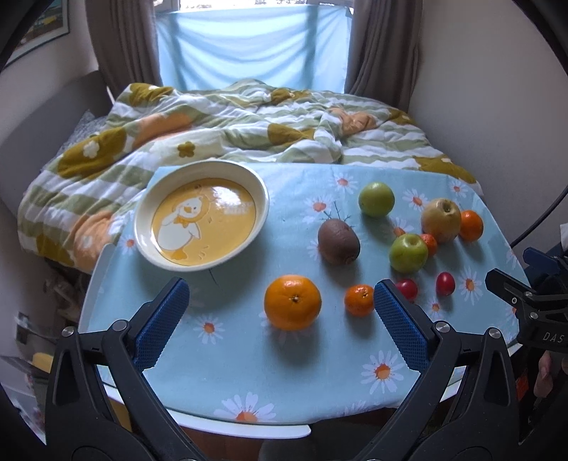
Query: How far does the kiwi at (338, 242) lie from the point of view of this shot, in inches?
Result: 10.0in.
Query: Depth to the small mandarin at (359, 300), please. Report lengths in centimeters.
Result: 21.1cm.
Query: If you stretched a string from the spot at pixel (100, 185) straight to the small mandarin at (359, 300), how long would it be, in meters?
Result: 0.837m.
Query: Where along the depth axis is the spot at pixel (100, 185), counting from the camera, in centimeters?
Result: 57.2cm.
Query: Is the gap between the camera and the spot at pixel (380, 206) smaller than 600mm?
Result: Yes.
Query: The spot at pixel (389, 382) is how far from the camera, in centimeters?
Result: 17.0cm.
